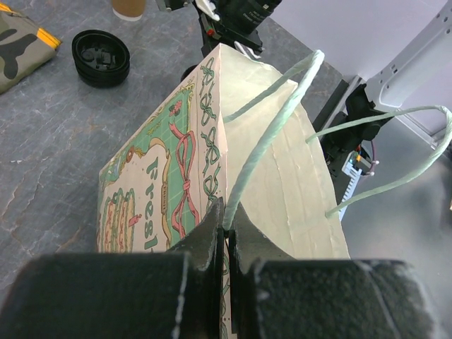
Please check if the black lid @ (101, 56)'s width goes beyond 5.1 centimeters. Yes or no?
Yes

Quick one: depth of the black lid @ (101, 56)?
18.8 inches

